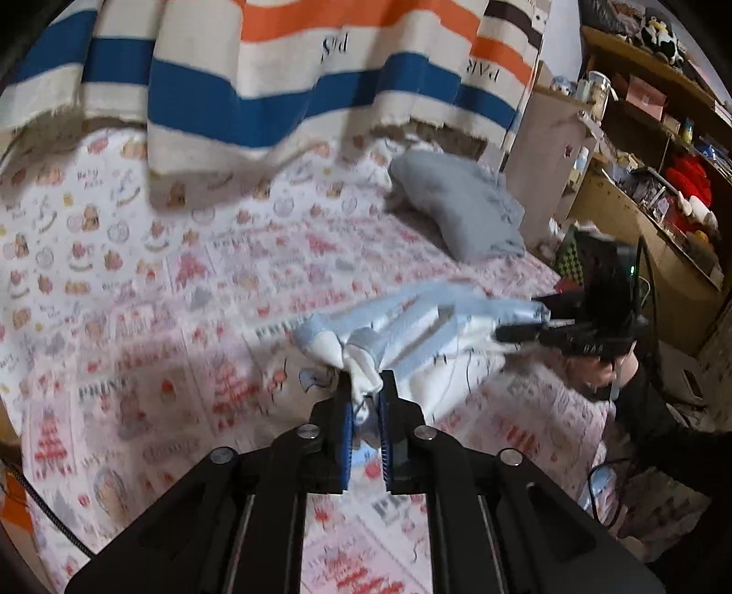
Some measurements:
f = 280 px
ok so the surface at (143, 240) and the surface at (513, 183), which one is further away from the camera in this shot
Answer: The surface at (513, 183).
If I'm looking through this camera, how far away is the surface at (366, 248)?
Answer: 39.3cm.
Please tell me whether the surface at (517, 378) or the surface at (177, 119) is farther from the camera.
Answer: The surface at (517, 378).
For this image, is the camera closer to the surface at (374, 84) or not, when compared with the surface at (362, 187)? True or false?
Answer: True.
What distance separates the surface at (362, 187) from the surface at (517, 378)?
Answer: 39.5cm.
